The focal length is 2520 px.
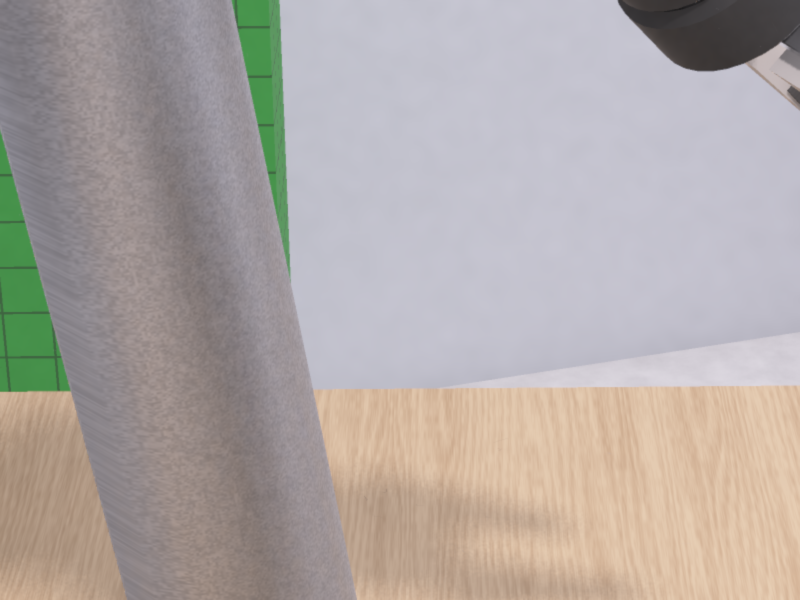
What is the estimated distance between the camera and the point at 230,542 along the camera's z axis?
2.794ft

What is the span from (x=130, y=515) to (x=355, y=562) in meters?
0.583

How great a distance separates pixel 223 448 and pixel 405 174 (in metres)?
2.533

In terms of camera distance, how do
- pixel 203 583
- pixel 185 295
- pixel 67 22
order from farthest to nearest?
pixel 203 583
pixel 185 295
pixel 67 22

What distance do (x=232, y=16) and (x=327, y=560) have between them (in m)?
0.203

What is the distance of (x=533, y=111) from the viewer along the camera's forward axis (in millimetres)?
3373

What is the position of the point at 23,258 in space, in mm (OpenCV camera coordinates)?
(-360, -40, 2410)

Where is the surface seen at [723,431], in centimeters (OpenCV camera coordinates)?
(20.0, 8.1, 156.0)

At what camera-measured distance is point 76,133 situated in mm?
771

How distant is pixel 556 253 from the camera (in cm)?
347.4

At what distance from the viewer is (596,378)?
3.526m

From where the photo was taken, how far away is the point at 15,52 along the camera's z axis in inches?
30.03

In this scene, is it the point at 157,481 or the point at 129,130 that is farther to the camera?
the point at 157,481

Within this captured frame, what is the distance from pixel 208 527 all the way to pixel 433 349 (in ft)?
8.644

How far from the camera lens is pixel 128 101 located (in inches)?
30.14

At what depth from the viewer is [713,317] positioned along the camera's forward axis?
3592mm

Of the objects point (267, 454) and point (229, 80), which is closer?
point (229, 80)

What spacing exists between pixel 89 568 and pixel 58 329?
619 millimetres

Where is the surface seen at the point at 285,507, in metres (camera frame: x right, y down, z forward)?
(-0.039, 0.070, 0.856)

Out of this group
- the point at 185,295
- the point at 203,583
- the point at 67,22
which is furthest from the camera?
the point at 203,583

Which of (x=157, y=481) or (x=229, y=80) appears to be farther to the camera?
(x=157, y=481)

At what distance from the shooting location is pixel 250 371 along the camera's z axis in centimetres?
82.6

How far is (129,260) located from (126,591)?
0.152 m
